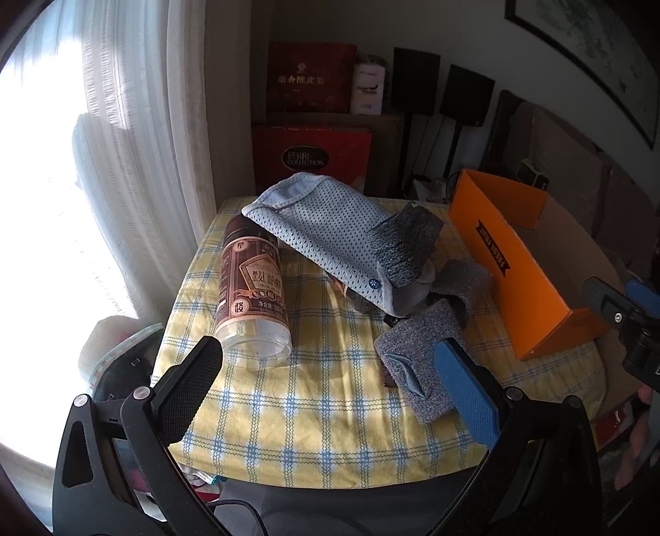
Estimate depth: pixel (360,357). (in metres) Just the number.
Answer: 0.22
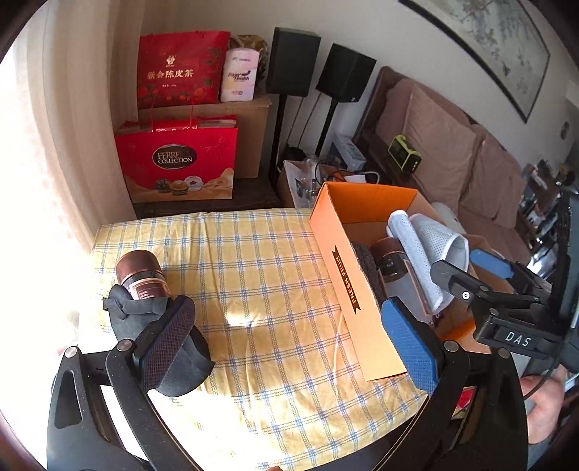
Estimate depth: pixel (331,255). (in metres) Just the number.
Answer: 0.33
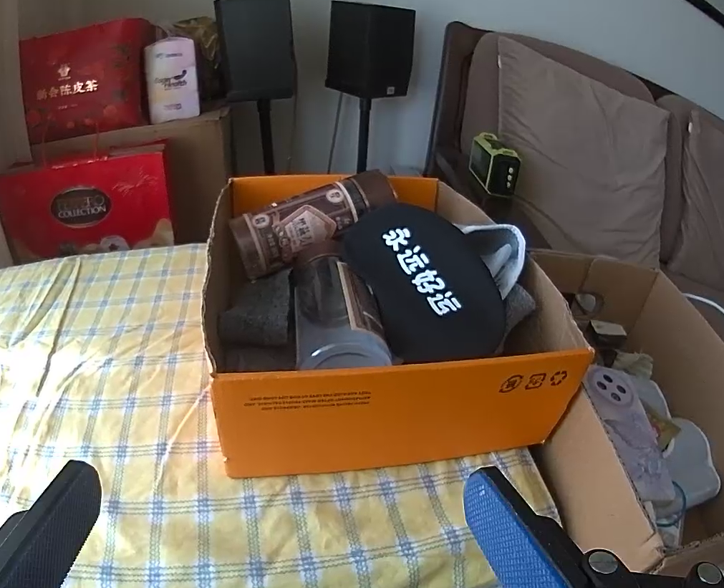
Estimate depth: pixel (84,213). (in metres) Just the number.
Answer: 0.64
